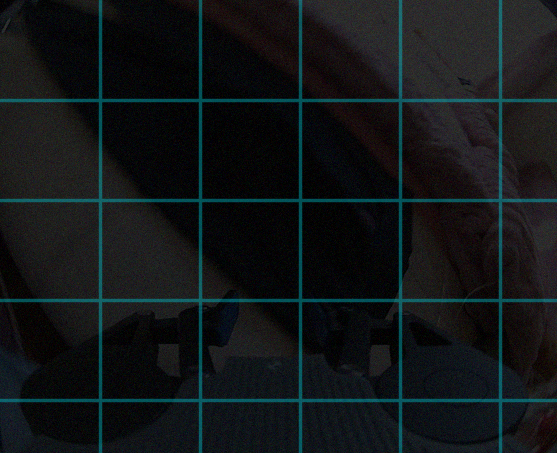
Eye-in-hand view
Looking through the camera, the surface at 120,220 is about 19.4 centimetres away.
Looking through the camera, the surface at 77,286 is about 15.5 centimetres away.
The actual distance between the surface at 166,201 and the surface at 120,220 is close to 4.6 centimetres.
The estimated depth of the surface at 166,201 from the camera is 21.7 centimetres.
